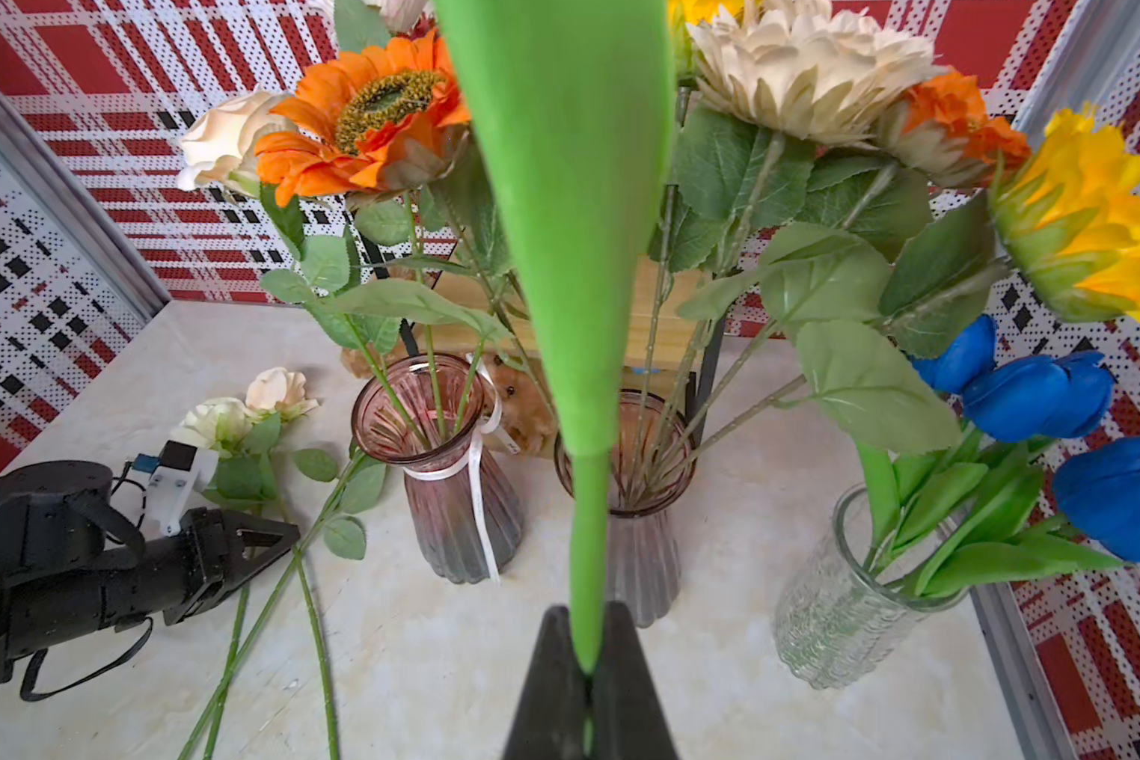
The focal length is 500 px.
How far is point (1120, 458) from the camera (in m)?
0.191
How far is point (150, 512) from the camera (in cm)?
46.2
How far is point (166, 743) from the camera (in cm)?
43.3
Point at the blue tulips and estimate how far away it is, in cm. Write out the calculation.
Position in the image: (1040, 396)
Edge pixels: (1035, 356), (1041, 436)
Size in pixels = sqrt((1041 - 1035)^2 + (436 - 356)^2) = 80 px
Real size ≈ 3.6 cm
Depth = focal length * real size / size in pixels = 500 * 3.6 / 80 = 22.5 cm
